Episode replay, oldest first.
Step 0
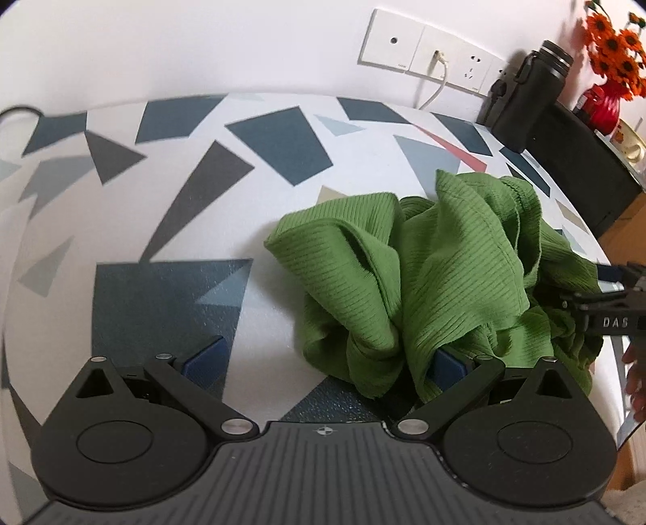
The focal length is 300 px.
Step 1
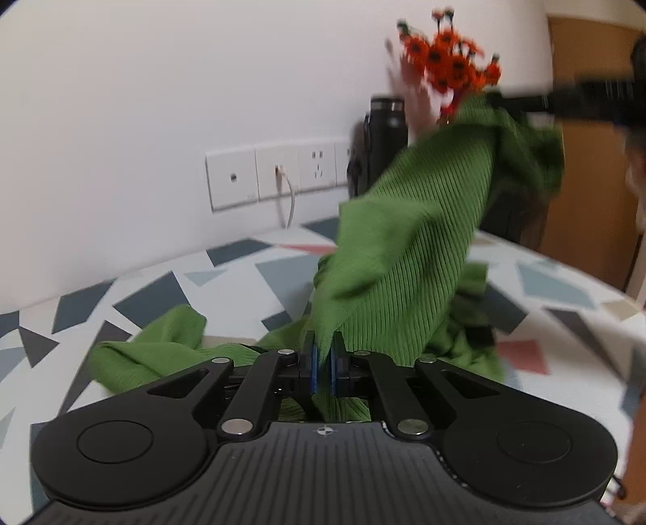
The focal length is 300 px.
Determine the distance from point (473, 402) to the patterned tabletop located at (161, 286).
42.1 cm
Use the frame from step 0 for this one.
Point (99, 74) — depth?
25.7 cm
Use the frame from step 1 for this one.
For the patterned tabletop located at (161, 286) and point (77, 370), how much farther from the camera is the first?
15.9 cm
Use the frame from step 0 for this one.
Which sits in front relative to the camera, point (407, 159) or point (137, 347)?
Point (137, 347)
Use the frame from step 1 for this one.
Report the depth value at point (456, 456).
4.7 cm
